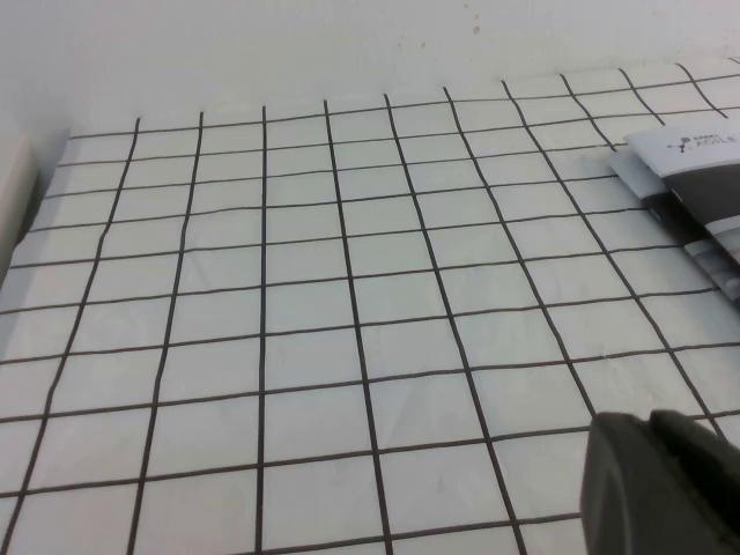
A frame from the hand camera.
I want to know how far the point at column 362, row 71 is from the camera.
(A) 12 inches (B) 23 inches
(B)

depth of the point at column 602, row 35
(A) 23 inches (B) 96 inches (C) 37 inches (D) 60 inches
(A)

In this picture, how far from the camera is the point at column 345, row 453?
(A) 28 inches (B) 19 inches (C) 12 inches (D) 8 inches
(C)

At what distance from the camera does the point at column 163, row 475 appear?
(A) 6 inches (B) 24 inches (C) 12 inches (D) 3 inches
(C)

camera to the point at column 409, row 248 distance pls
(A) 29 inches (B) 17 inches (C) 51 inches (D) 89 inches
(B)

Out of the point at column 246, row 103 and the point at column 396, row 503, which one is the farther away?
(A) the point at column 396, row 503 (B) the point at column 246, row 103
(B)

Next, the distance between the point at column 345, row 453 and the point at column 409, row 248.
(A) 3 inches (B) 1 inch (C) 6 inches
(C)

